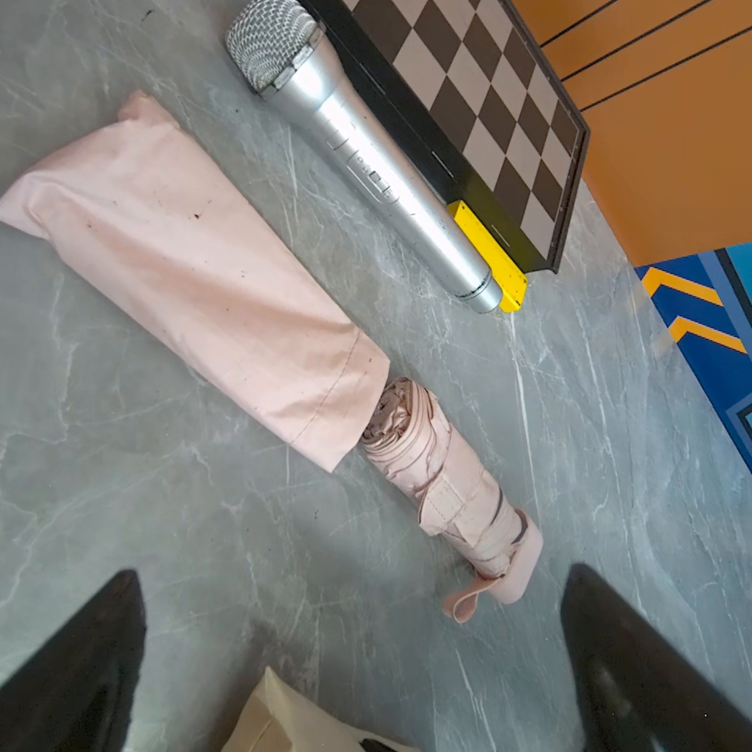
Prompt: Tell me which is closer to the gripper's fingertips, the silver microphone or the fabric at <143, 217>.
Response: the fabric

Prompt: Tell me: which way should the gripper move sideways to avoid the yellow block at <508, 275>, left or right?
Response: left

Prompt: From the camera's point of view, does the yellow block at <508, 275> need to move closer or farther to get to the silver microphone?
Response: closer

